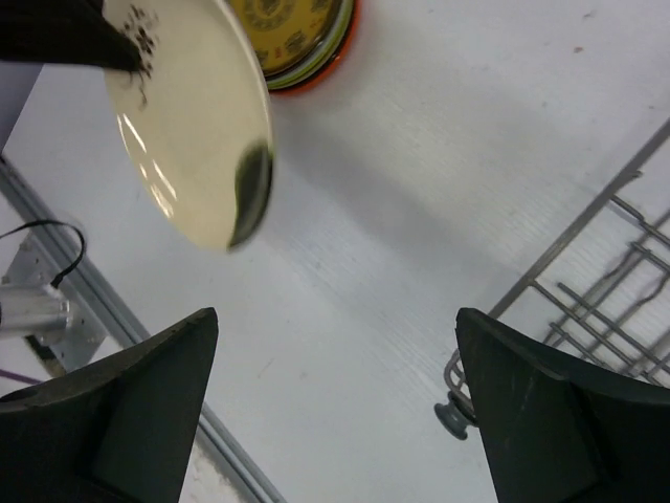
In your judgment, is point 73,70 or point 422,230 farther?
point 73,70

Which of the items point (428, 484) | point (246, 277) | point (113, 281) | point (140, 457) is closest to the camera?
point (140, 457)

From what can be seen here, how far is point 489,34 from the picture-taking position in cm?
34.7

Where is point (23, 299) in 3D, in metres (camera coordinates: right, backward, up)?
(-0.374, -0.480, -0.053)

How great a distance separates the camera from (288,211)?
0.419 metres

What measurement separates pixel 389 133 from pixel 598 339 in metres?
0.242

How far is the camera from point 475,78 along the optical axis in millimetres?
351

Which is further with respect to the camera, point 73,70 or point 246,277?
point 73,70

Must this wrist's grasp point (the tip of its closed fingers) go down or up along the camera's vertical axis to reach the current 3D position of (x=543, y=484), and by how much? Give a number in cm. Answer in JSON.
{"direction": "down", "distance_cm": 2.5}

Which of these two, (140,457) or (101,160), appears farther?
(101,160)

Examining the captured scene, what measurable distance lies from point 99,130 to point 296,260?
332 millimetres

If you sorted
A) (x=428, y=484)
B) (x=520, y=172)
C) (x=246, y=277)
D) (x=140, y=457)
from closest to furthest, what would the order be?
(x=140, y=457), (x=520, y=172), (x=428, y=484), (x=246, y=277)

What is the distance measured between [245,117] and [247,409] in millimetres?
327

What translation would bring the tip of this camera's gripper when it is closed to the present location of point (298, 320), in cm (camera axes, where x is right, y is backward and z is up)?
(-3.9, -26.5, -4.3)

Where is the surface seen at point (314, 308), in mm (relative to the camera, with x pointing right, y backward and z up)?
(-25, -407, -54)

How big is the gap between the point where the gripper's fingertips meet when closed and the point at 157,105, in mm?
183

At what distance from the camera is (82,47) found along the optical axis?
216mm

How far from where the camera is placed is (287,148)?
0.420 metres

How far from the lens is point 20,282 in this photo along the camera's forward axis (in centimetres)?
56.7

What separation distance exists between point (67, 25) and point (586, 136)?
351mm

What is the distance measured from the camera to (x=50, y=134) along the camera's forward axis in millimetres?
565

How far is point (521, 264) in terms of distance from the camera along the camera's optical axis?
1.104ft

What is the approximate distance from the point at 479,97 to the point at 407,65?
0.073 metres

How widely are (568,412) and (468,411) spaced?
0.713 feet

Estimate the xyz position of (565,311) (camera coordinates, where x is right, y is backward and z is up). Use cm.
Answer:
(17.7, -32.1, -4.5)

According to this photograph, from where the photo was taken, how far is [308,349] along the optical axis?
41.0 centimetres

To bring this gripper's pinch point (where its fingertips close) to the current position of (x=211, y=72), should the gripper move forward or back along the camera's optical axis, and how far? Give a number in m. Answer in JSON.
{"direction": "forward", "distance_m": 0.067}
